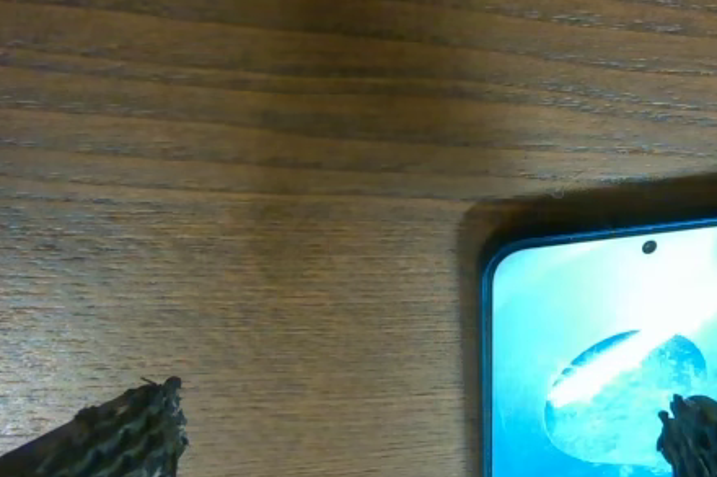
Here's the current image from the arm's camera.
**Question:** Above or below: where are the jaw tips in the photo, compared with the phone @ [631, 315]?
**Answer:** below

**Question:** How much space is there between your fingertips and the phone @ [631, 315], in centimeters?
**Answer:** 5.7 centimeters

